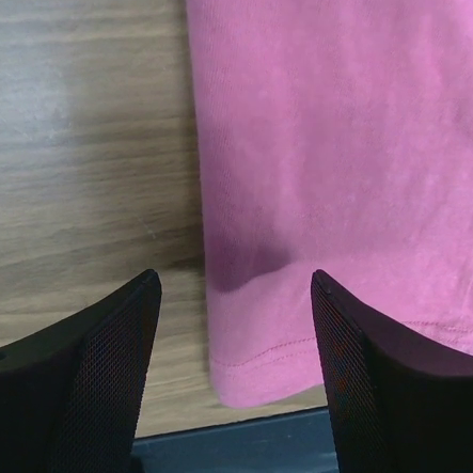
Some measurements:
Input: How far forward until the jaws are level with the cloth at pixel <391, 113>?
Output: 34mm.
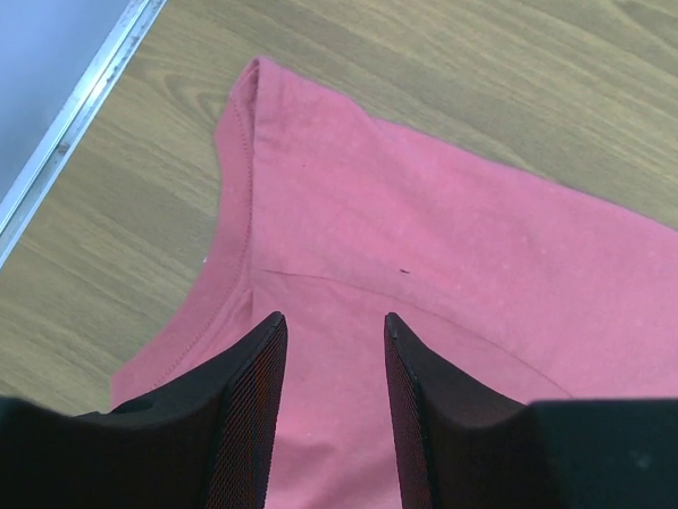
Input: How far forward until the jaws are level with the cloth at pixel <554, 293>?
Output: 66mm.
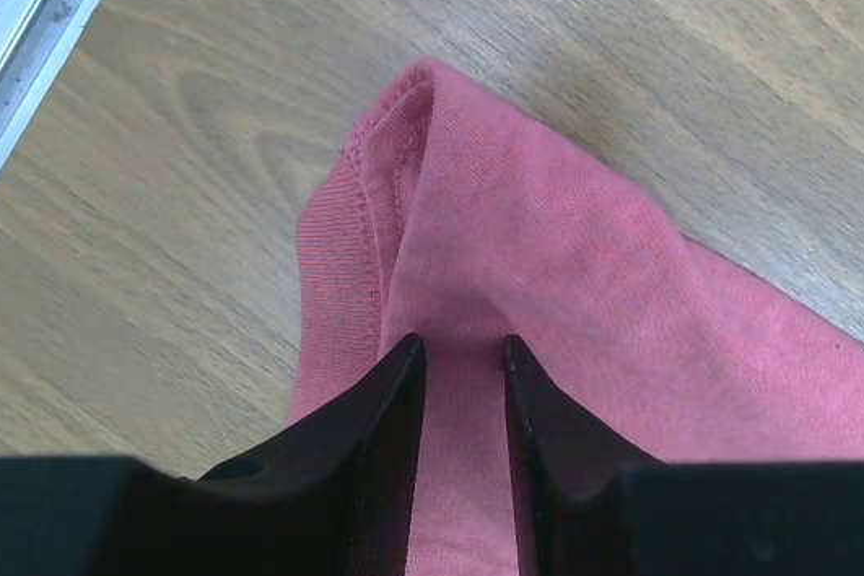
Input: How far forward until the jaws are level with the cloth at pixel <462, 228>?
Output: 17mm.
